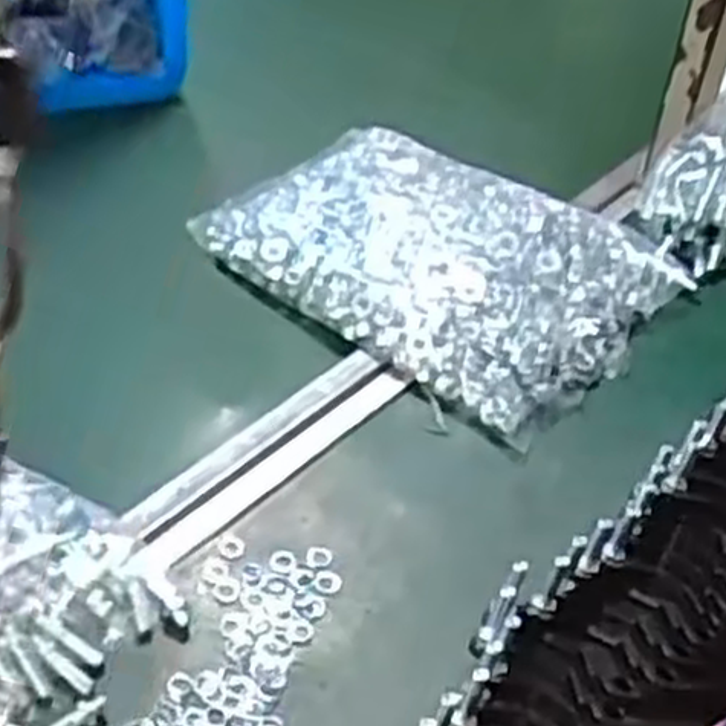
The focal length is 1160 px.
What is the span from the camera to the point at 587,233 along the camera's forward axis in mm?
784

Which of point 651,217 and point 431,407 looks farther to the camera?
point 651,217

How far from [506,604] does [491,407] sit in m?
0.170

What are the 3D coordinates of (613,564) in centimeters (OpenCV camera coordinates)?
(12.7, 10.2, 58.2)

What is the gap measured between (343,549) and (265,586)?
48mm

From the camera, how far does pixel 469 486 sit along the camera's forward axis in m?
0.645

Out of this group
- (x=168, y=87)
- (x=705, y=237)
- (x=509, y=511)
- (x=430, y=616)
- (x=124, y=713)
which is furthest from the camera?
(x=168, y=87)

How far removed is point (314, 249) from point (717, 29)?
308 mm

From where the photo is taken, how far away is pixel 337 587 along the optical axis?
586 millimetres

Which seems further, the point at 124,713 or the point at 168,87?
the point at 168,87

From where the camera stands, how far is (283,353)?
0.729m

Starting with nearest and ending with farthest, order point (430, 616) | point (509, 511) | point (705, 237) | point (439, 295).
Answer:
point (430, 616) < point (509, 511) < point (439, 295) < point (705, 237)

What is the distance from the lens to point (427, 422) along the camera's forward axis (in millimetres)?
681

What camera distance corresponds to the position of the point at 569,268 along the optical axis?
0.754m

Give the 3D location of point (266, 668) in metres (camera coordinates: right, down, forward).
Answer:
(-0.046, 0.146, 0.547)

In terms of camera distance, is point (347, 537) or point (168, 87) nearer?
point (347, 537)

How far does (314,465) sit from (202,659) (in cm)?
13.7

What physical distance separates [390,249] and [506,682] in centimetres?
30.7

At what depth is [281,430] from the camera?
25.76 inches

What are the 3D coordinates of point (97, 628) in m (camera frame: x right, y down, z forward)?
(-0.126, 0.126, 0.544)

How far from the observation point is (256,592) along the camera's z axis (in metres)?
0.578

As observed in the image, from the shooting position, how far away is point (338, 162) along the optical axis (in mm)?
829

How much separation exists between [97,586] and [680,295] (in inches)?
17.39
